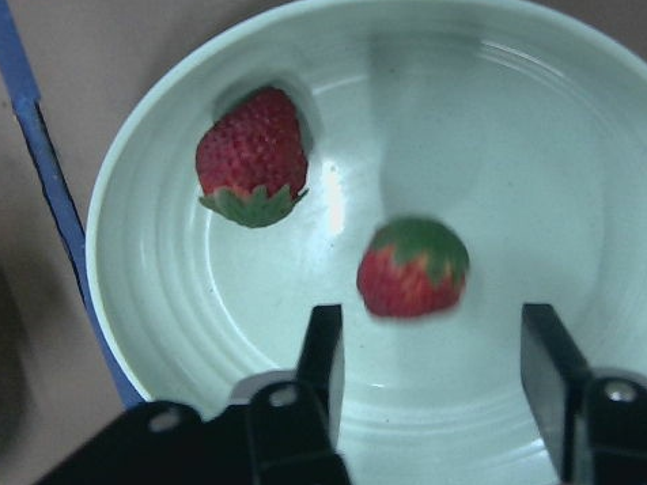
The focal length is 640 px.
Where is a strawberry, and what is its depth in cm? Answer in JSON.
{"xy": [252, 165], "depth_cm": 16.6}
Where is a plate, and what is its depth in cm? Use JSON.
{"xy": [473, 109], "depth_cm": 18.4}
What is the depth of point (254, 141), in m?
0.166
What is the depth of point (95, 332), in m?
0.239
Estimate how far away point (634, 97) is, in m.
0.170
